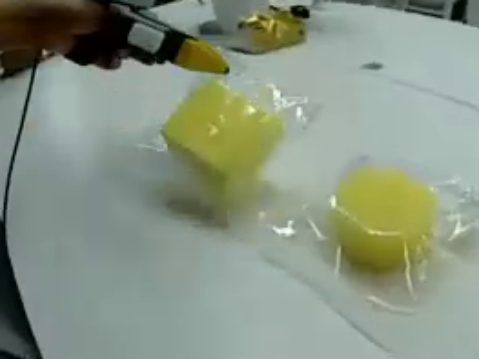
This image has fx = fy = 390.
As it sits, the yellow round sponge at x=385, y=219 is 0.041 m tall.
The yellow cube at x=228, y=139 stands 0.079 m high.
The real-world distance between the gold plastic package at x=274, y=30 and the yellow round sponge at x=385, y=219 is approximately 0.596 m.
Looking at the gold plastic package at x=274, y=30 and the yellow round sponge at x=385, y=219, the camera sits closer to the yellow round sponge.
